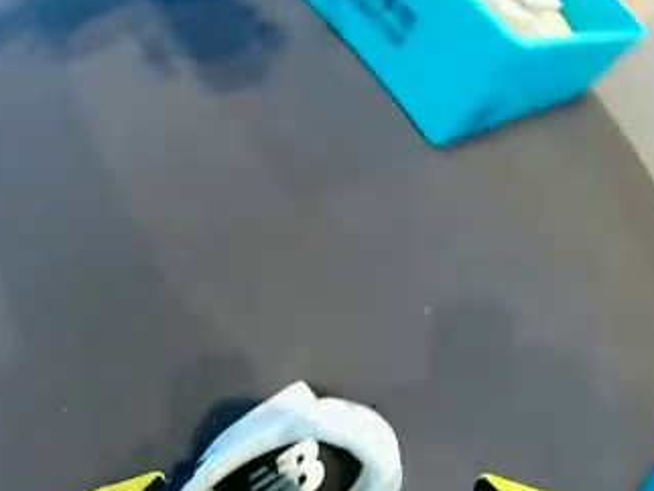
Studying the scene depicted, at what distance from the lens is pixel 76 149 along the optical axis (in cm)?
30.7

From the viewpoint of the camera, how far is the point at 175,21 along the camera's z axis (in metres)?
0.375

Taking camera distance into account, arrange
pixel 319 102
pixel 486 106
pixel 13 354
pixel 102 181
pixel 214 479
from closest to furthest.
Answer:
pixel 214 479, pixel 13 354, pixel 102 181, pixel 486 106, pixel 319 102

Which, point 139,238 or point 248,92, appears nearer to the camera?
point 139,238

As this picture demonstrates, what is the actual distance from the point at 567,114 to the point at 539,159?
4.46 inches

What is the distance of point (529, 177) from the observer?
15.51 inches

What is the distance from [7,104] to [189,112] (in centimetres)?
19.1

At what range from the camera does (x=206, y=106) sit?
34.3 centimetres

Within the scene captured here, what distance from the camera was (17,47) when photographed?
33.6cm

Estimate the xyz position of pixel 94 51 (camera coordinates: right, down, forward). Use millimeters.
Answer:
(-222, -202, 346)

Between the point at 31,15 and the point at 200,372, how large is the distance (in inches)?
17.86

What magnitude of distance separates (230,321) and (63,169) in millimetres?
190

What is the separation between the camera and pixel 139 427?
0.803 ft

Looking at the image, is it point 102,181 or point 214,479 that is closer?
point 214,479

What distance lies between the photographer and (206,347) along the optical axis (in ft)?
0.899

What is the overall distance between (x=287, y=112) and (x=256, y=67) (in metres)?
0.060

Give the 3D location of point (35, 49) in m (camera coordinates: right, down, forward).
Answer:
(-0.296, -0.222, 0.337)

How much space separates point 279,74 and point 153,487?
1.176ft

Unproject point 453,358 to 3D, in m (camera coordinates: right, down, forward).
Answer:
(0.098, 0.084, 0.309)

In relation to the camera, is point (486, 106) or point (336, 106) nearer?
point (486, 106)

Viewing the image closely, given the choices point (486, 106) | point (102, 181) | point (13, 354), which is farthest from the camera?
point (486, 106)

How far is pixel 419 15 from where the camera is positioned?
1.004 feet

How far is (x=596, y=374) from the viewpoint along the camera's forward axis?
335mm
